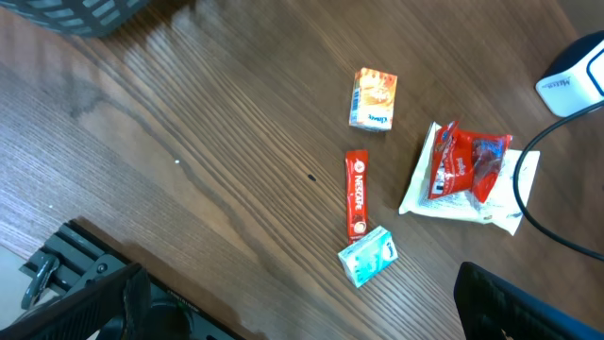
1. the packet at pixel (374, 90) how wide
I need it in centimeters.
Approximately 5.4 centimeters.
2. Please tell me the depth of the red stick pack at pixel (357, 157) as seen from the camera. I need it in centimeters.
Approximately 41.3 centimeters.
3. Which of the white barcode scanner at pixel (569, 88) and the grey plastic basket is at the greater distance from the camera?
The white barcode scanner.
